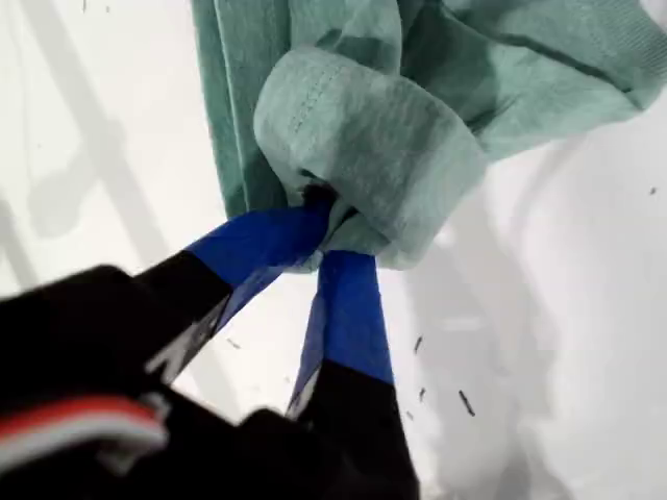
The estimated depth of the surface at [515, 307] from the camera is 9.7 inches.
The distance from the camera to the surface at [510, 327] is 9.9 inches.
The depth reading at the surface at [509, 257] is 9.3 inches.
